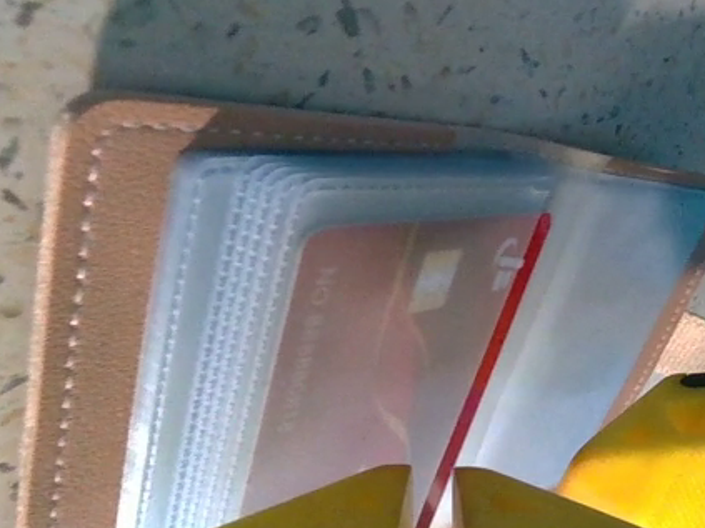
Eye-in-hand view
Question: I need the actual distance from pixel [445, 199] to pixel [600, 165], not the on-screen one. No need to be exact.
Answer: around 49 millimeters

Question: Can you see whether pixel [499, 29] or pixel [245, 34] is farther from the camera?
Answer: pixel [499, 29]

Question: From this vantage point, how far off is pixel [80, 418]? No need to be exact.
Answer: around 84 millimeters

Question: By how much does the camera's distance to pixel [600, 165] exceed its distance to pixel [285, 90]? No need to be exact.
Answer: around 41 millimeters

